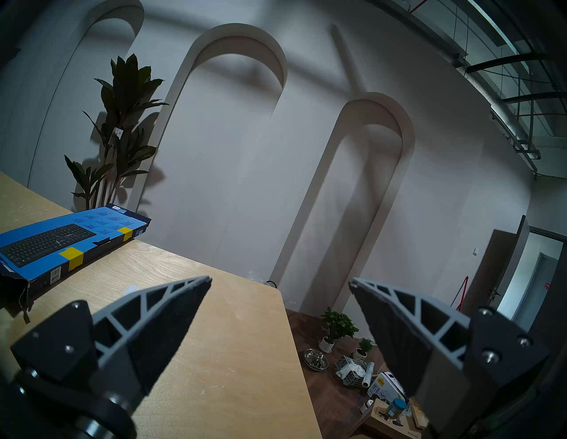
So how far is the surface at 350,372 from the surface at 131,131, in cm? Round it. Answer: 251 centimetres.
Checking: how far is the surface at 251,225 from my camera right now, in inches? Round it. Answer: 69 inches.
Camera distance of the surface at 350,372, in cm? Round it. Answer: 156 centimetres.
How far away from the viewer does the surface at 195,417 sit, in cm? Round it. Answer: 22 centimetres.
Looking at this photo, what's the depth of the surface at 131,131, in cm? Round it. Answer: 148 centimetres.
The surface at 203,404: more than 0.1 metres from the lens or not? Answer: Yep.
